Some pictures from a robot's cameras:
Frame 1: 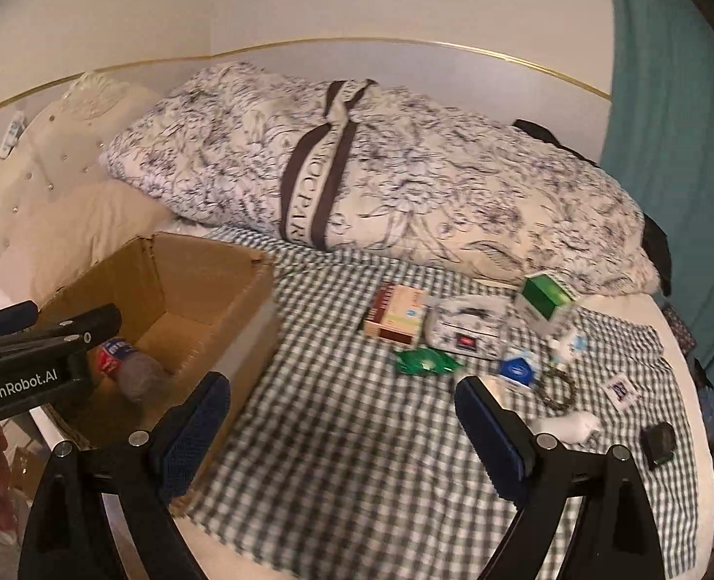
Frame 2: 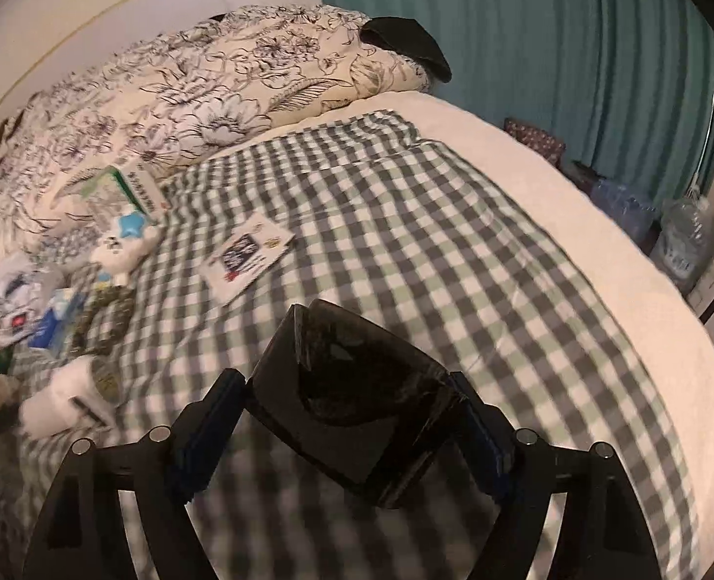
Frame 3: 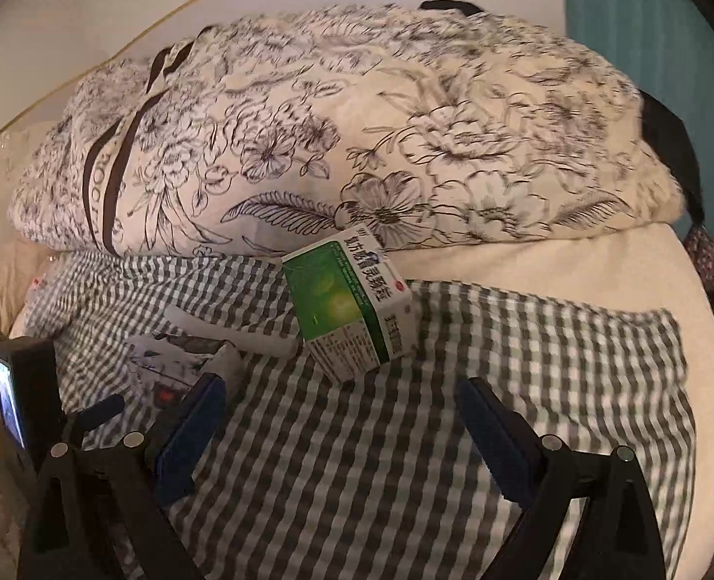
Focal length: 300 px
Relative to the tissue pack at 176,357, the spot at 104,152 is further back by 148mm.
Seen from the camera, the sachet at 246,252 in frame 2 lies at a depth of 195mm.
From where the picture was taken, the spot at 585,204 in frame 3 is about 257mm away.
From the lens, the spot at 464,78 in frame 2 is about 1084mm away.
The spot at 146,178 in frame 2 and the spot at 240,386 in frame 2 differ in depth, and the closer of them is the spot at 240,386 in frame 2.
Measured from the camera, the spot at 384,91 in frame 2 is 448mm away.
